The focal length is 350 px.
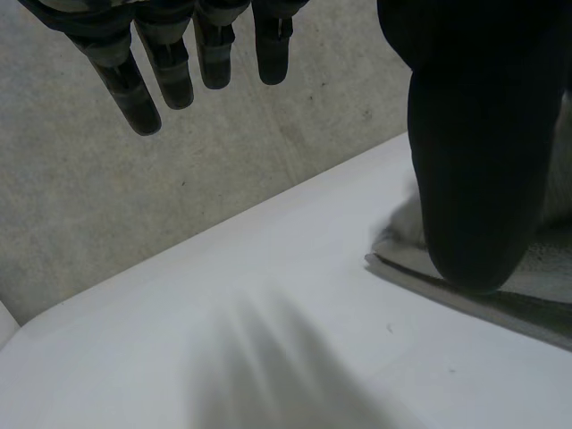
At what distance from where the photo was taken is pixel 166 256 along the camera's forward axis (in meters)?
0.622

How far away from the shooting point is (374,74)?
758 millimetres

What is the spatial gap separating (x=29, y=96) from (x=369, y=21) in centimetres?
65.2

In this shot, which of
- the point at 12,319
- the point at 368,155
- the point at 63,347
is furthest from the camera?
the point at 368,155

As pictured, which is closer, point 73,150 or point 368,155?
point 73,150

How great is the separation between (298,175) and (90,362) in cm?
49.8

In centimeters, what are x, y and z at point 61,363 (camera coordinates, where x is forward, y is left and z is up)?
(38.9, 25.2, -16.3)

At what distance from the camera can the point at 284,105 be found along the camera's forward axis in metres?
0.702

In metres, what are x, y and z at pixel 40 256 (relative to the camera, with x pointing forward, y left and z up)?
(0.599, 0.424, -0.067)

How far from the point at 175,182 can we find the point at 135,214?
9.2 centimetres

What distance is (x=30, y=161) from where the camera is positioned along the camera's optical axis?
1.880ft

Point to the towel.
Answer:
(536, 287)

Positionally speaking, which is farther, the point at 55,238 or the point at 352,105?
the point at 352,105

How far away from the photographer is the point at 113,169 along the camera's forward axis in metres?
0.616

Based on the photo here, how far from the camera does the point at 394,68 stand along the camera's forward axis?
0.771 m

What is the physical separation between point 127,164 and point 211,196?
159 millimetres

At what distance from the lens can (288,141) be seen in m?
0.717

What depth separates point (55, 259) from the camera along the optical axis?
0.608 m
